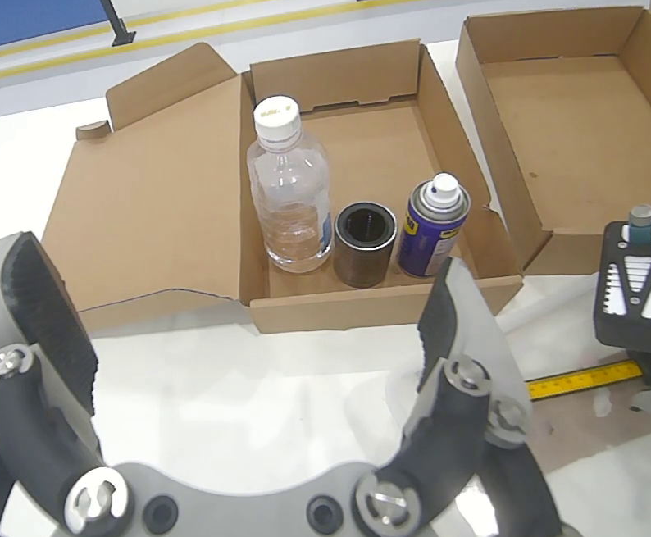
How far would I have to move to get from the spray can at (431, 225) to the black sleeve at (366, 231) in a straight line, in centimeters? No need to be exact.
roughly 6 centimeters
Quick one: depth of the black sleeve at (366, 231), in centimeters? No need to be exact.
roughly 35 centimeters
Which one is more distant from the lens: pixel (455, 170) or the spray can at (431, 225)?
pixel (455, 170)
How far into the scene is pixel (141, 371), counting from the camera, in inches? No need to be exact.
roughly 14 inches
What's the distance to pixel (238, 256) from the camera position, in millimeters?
roughly 330 millimeters
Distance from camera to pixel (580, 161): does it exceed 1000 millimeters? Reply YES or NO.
NO
